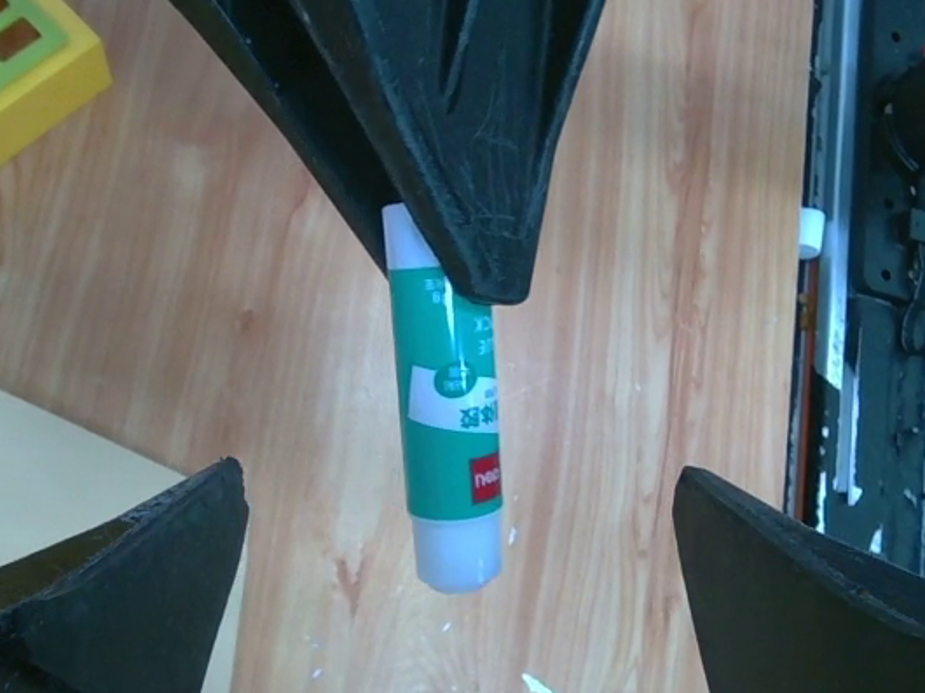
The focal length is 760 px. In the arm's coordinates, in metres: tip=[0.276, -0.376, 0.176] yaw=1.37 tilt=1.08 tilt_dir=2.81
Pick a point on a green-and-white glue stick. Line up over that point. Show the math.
Green-and-white glue stick: pixel (452, 430)
Going straight down, the gripper lands at: (458, 483)
Error right in the image ≈ -0.004 m
Error up in the image ≈ 0.008 m
Image right, in the arm's axes = (cos(yaw), sin(yaw)) = (cos(1.37), sin(1.37)) = (0.199, 0.980)
Image up, in the arm's axes = (-sin(yaw), cos(yaw)) = (-0.980, 0.199)
Move = error right × image right + error up × image up = -0.004 × (0.199, 0.980) + 0.008 × (-0.980, 0.199) = (-0.009, -0.002) m
Target = tip + move = (0.276, -0.376) + (-0.009, -0.002) = (0.267, -0.378) m
Distance to move = √((-0.009)² + (-0.002)²) = 0.009 m
Lined up to begin with (within 0.02 m)? 0.009 < 0.02, so yes
